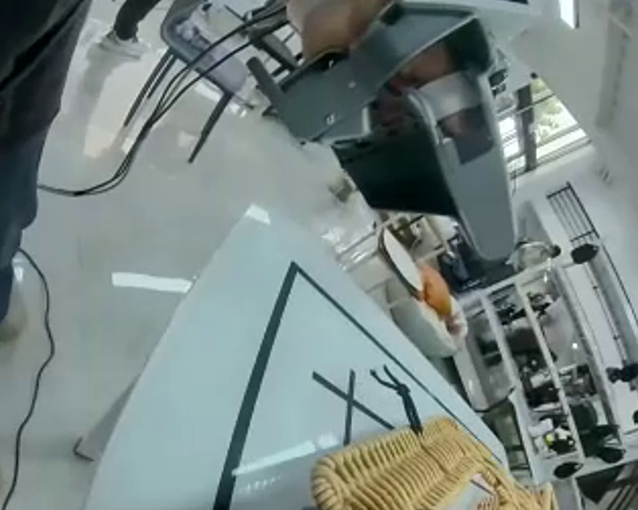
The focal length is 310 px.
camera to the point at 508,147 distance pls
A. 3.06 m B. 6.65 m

B

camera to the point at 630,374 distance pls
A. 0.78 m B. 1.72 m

B

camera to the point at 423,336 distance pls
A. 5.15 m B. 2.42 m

B

